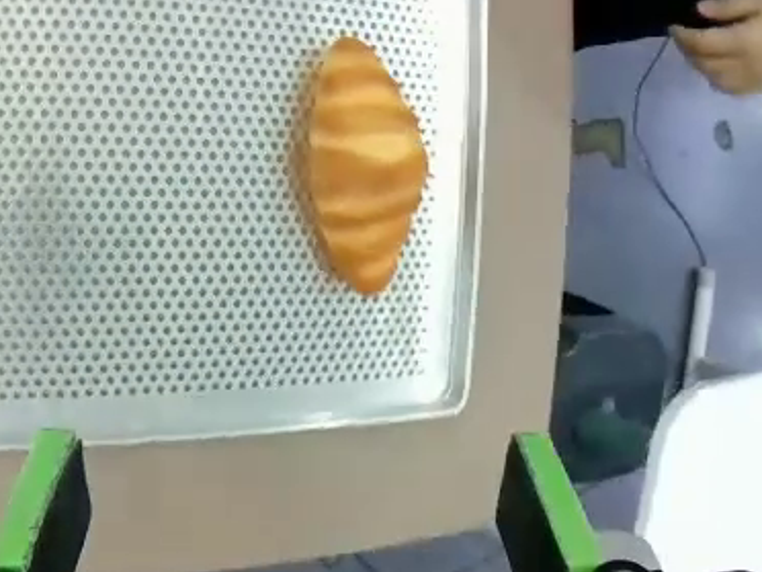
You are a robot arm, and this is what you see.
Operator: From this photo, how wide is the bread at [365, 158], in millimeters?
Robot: ~67 millimeters.
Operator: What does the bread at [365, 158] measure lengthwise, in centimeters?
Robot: ~13.9 centimeters.
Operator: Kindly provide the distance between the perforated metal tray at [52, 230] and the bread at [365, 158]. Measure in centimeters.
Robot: ~17.3 centimeters.
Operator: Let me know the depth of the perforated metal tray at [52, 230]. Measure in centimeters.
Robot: ~38.7 centimeters.
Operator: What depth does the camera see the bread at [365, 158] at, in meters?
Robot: ~0.392 meters.
